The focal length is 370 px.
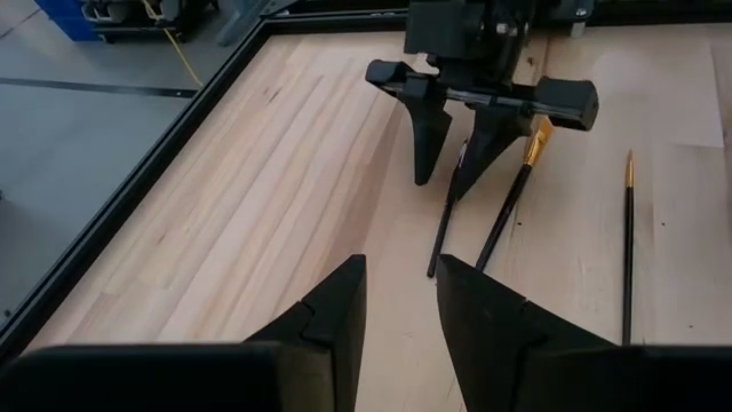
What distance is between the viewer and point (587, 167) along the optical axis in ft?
0.985

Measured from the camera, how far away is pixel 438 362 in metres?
0.244

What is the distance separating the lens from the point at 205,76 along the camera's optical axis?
2246mm

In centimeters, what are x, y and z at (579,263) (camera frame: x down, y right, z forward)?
(3.8, 14.8, 25.8)

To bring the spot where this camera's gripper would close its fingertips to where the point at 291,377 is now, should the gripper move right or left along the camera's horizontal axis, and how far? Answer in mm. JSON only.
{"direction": "left", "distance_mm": 19}

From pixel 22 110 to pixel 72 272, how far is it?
317.4cm

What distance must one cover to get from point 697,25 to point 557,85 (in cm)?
25.2

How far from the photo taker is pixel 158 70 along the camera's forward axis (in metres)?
2.437

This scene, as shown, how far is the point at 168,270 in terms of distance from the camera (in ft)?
1.131

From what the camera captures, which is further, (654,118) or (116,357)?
(654,118)

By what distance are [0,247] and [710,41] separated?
8.436ft

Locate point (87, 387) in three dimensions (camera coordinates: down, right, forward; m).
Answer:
(0.017, -0.027, 0.035)

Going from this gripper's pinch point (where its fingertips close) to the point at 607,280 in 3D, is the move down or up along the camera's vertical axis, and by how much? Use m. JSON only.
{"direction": "down", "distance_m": 0.029}

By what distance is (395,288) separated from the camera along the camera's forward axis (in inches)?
11.07

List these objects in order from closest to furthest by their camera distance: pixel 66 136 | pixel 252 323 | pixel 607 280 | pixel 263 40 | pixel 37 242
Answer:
pixel 607 280 < pixel 252 323 < pixel 263 40 < pixel 37 242 < pixel 66 136

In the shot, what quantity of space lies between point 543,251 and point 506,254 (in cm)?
2.7

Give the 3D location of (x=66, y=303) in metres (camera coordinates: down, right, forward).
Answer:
(0.091, -0.291, 0.352)

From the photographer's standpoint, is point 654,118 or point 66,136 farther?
point 66,136

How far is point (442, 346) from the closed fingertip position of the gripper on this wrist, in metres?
0.163

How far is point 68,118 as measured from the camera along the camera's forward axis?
2365 millimetres

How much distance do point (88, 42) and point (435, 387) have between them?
3898mm

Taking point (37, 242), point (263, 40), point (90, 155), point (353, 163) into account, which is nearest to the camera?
point (353, 163)

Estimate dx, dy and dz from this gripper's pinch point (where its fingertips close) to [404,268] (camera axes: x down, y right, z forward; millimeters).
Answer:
(27, 17, 179)

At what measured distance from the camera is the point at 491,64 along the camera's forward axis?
267mm

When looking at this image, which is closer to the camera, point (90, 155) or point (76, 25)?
point (90, 155)

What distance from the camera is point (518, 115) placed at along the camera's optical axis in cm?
25.8

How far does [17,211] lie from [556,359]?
103.95 inches
